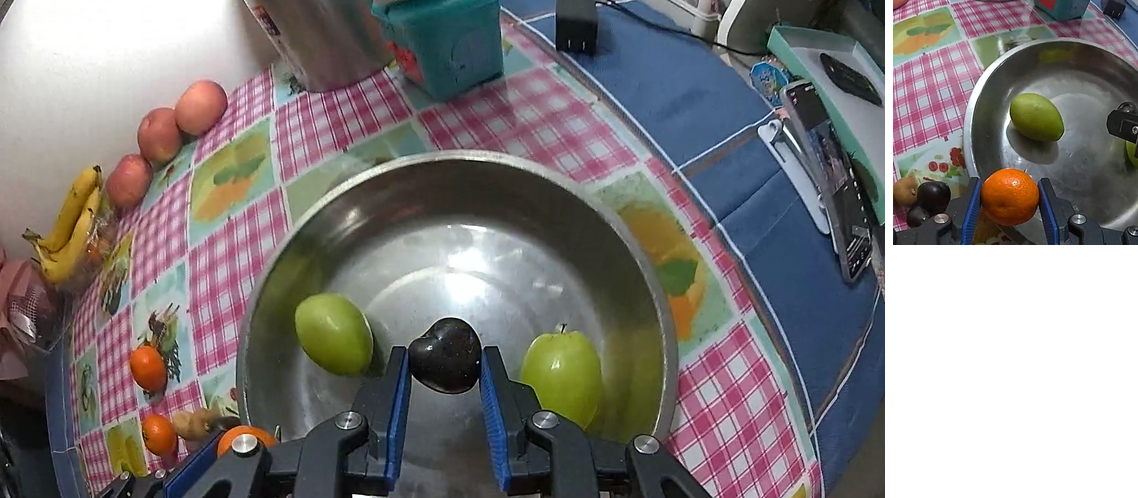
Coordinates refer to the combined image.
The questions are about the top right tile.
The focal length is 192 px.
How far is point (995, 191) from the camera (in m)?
0.100
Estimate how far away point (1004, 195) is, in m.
0.098
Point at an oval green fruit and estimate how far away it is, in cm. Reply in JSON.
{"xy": [1036, 120], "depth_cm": 15.9}
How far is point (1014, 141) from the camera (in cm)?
18.3
